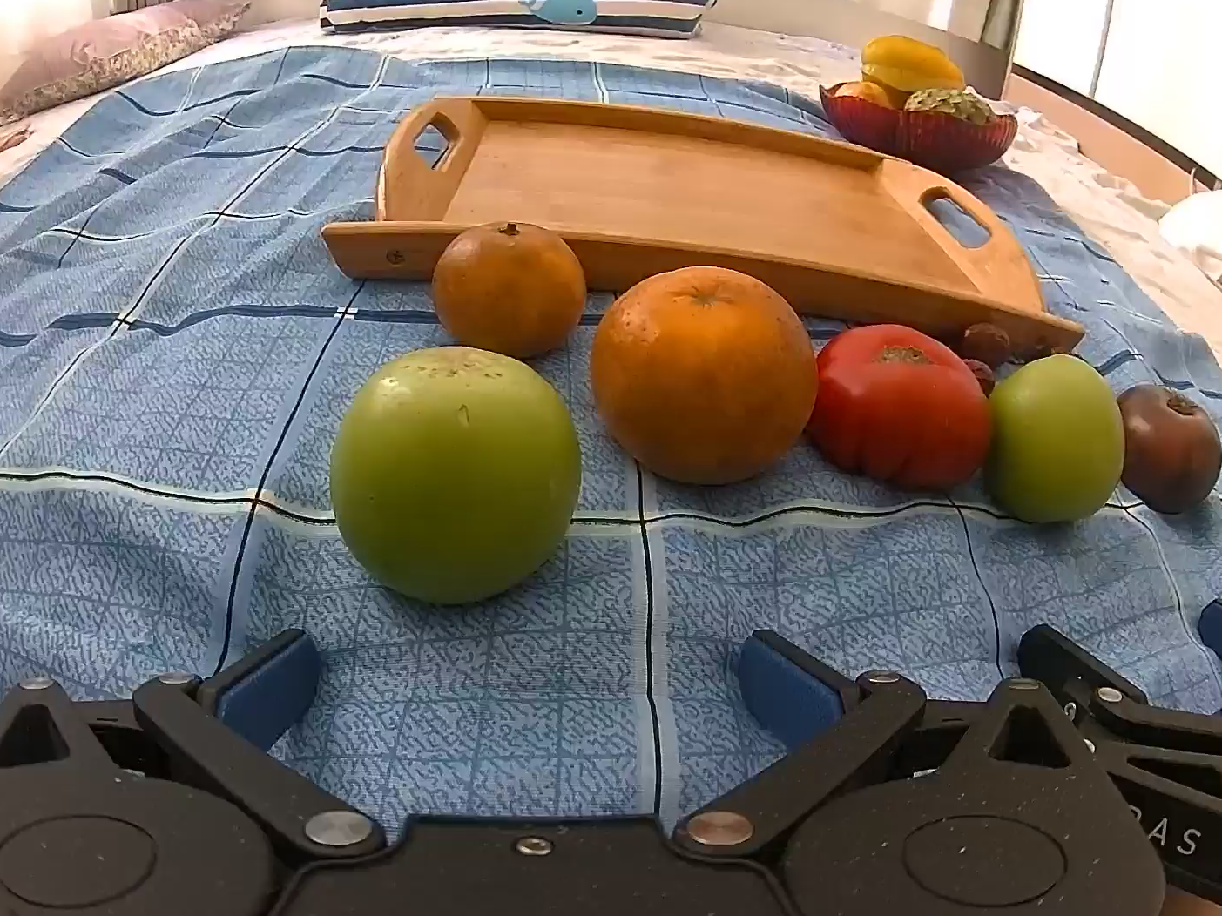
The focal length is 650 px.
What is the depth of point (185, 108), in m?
0.514
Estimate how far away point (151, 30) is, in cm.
97.4
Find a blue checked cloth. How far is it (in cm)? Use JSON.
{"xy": [88, 422], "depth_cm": 18.5}
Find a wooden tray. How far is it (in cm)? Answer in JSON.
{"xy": [644, 191], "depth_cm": 33.8}
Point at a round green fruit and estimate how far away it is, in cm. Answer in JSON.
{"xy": [455, 454], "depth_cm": 12.8}
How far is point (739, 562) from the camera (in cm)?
16.6
